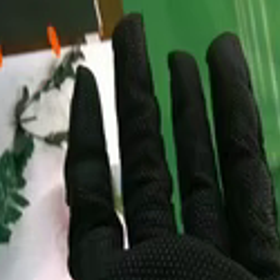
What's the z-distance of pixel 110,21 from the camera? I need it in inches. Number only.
19
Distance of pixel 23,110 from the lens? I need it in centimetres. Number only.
25
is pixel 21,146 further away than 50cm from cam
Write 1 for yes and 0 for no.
0
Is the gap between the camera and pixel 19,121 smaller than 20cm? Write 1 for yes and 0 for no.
0
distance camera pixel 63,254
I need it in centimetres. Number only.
27
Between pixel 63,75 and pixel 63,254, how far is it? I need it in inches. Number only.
5
